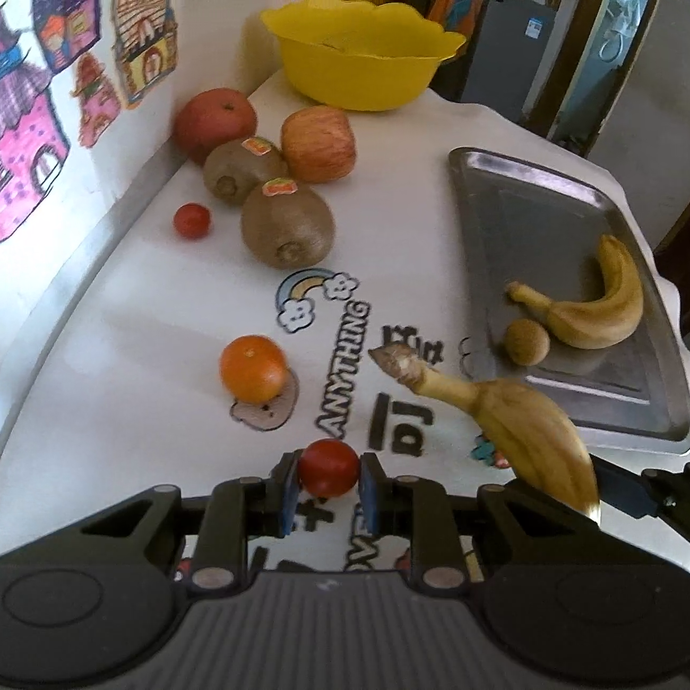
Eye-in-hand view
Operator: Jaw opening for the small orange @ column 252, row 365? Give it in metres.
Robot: 0.032 metres
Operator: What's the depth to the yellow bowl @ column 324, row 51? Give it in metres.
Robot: 0.278 metres
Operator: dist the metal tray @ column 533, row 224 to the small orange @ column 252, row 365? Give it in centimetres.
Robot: 28.4 centimetres
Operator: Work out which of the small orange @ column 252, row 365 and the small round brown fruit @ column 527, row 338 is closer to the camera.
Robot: The small orange
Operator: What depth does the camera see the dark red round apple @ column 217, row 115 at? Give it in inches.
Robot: 10.1 inches
